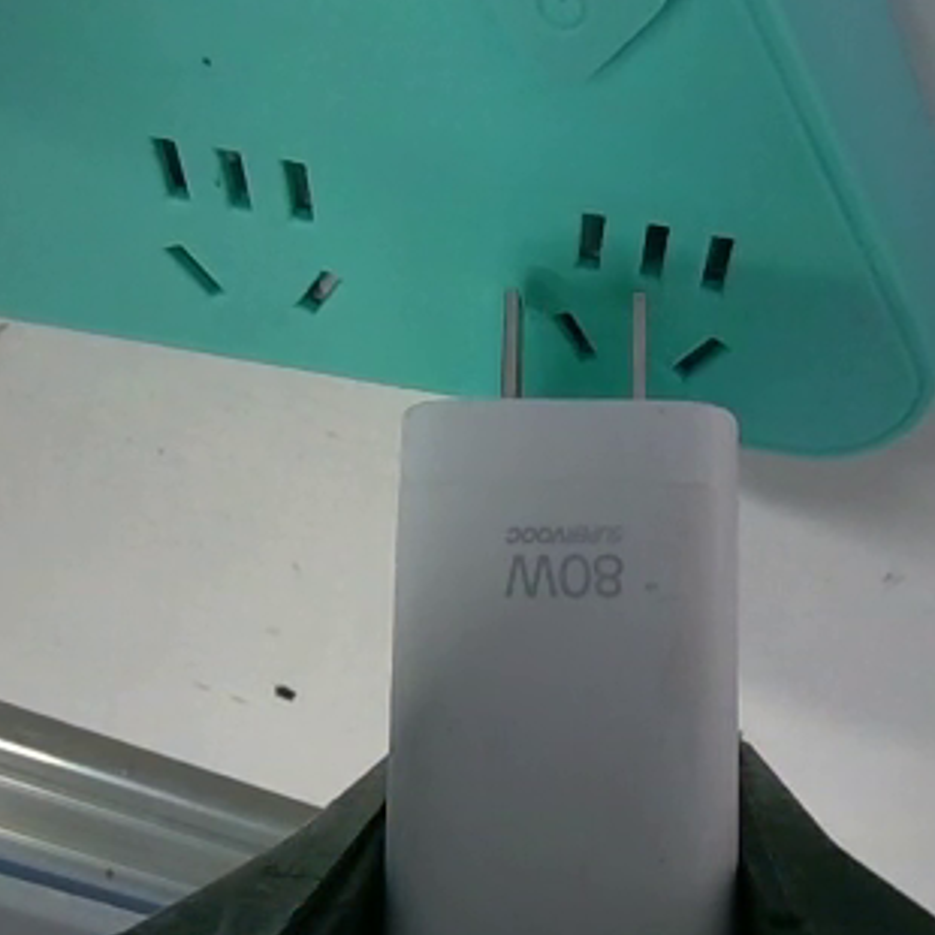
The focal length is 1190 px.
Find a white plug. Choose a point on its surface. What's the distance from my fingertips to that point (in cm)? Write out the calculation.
Where the fingertips would meet: pixel (578, 760), depth ≈ 14.9 cm
White plug: pixel (568, 529), depth ≈ 10.5 cm
Forward = object depth - fingertip depth = 10.5 - 14.9 = -4.4 cm
Right of the fingertips ≈ 0.1 cm
Down from the fingertips ≈ -2.6 cm
Total distance = √(forward² + right² + down²) = √((-4.4)² + 0.1² + (-2.6)²) = 5.1 cm
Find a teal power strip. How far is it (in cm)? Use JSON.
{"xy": [272, 128], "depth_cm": 10.6}
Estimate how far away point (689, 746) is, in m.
0.103
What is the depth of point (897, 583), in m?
0.198
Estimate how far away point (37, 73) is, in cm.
10.4
